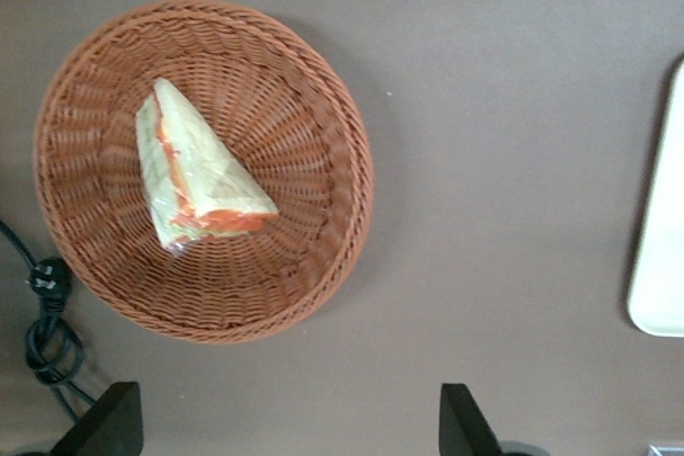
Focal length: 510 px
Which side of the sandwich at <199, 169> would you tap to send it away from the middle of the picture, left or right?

Right.

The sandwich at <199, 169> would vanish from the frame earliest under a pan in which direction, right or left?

Right.

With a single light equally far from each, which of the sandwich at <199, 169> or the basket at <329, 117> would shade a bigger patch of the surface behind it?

The basket.

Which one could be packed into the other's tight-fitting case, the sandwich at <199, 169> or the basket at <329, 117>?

The sandwich.

